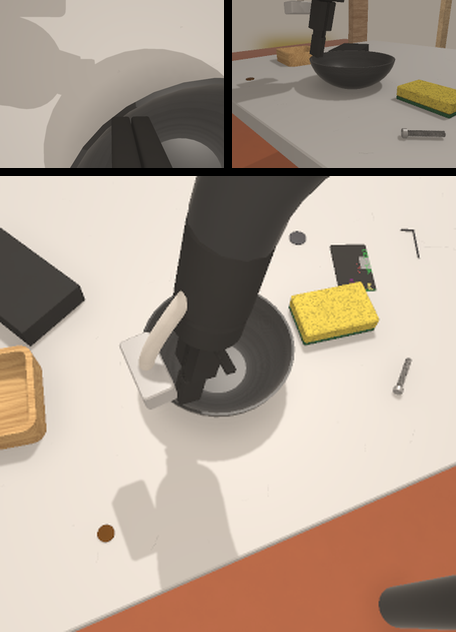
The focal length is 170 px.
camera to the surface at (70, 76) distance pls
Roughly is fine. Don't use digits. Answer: One hundred forty-four millimetres.
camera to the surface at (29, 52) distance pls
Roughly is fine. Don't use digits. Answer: One hundred forty-three millimetres.
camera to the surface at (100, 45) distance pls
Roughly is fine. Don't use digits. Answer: One hundred forty-one millimetres.
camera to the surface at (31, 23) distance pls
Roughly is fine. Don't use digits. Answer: One hundred forty-one millimetres.
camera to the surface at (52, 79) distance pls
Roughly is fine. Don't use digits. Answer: One hundred forty-four millimetres.
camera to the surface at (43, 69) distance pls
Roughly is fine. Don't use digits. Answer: One hundred forty-four millimetres.
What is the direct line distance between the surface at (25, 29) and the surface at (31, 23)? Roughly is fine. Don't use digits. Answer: Seven millimetres.
